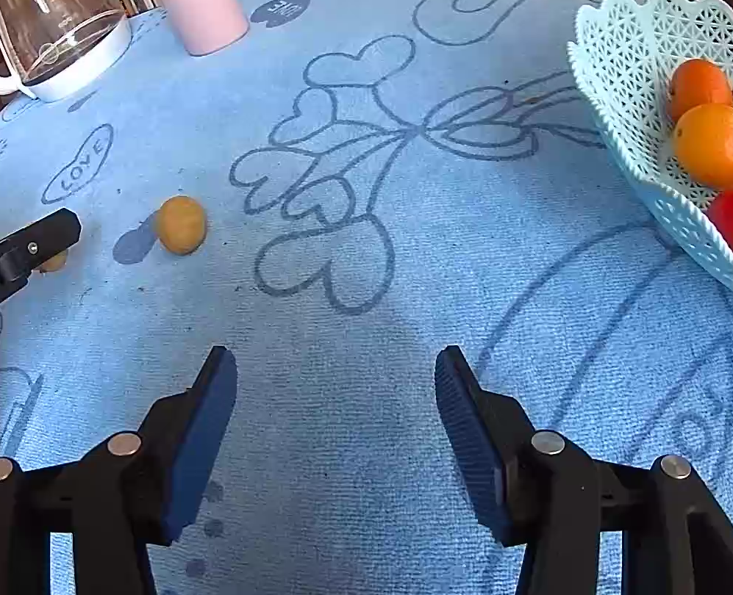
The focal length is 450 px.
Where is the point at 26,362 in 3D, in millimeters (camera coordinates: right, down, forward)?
(-177, 40, 187)

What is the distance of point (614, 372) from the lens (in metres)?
0.14

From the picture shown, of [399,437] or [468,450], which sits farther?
[399,437]

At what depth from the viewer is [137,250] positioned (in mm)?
215

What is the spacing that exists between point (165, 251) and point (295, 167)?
0.08m

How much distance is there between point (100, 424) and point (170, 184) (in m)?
0.14

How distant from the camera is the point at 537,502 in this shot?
6.9 centimetres

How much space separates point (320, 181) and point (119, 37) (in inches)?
15.15

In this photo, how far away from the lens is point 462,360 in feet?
0.36

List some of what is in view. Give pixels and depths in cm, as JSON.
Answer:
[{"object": "basket", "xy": [631, 56], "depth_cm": 17.9}]

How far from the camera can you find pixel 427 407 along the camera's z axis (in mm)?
146

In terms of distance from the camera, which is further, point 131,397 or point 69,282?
point 69,282

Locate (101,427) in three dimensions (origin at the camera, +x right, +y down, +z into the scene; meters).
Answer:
(-0.109, 0.058, 0.160)

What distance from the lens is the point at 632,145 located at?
170 mm

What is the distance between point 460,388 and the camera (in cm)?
10.0

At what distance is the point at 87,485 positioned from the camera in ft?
0.20

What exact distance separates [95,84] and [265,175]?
0.30 metres

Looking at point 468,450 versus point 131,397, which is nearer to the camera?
point 468,450
